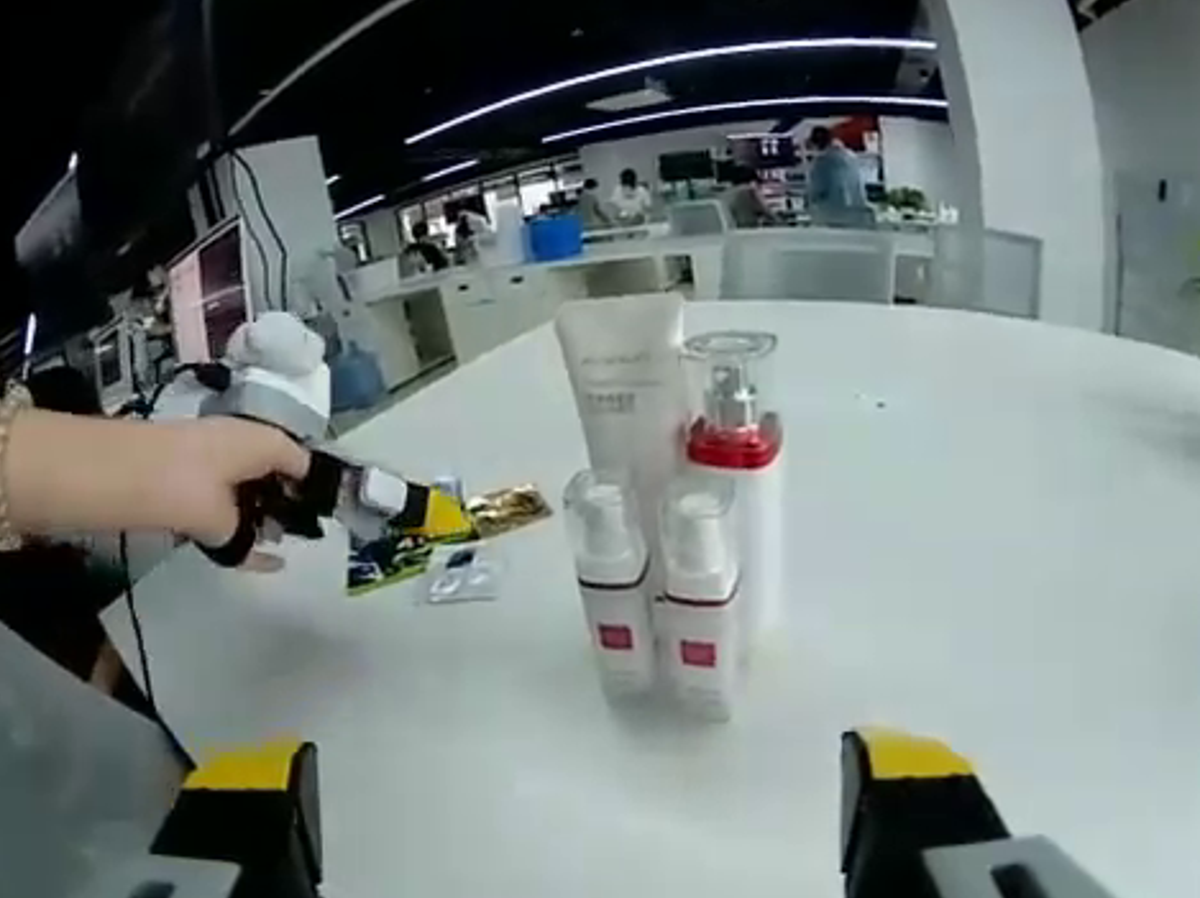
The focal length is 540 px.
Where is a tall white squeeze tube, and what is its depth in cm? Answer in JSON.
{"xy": [620, 341], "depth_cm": 22.2}
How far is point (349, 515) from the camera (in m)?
0.312
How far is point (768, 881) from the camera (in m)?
0.165
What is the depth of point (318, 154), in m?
3.706
